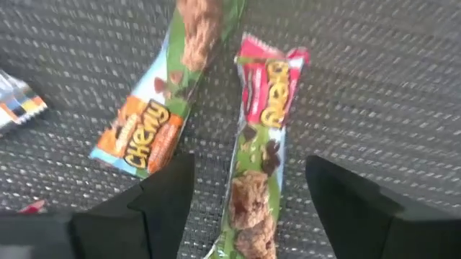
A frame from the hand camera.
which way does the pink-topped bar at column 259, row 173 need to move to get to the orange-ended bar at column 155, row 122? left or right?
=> Left.
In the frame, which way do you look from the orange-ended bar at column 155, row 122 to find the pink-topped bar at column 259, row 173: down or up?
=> Down.
